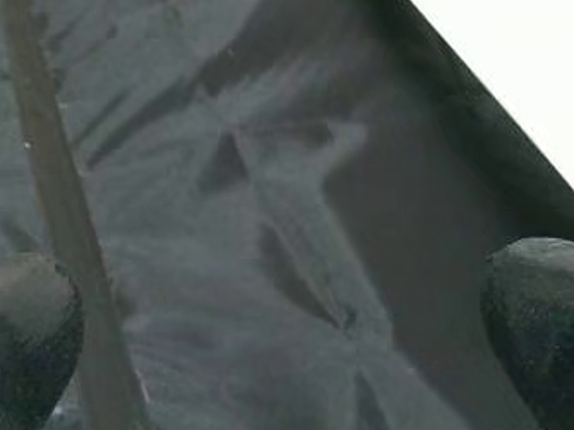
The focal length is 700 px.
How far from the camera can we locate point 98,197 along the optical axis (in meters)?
0.267

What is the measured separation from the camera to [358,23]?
357mm

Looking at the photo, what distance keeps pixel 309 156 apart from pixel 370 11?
11.8 cm

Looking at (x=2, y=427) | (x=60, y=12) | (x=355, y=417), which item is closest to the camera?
(x=2, y=427)

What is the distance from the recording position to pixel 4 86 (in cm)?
31.8

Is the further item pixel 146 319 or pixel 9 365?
pixel 146 319

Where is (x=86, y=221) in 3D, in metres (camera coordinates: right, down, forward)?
(-0.077, 0.002, 0.258)

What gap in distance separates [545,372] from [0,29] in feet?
1.113

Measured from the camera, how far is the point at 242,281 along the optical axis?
240mm

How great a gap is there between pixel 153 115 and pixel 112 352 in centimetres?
12.4

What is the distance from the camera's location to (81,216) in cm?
26.0

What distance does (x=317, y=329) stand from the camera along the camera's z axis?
0.226 metres

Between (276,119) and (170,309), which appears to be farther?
(276,119)

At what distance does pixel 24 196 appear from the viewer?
0.267 meters

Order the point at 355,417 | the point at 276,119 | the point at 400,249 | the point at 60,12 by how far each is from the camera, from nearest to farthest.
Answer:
the point at 355,417 → the point at 400,249 → the point at 276,119 → the point at 60,12

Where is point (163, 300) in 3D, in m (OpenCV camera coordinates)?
(-0.042, 0.029, 0.232)

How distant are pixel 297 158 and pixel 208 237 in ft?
0.183

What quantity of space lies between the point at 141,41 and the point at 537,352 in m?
0.291

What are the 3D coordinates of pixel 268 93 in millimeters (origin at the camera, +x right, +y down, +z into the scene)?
(-9, -55, 316)

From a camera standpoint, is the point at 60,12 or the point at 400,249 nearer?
the point at 400,249

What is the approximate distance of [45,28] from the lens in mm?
352

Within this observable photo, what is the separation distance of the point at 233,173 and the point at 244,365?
9.0cm

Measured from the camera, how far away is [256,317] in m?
0.229
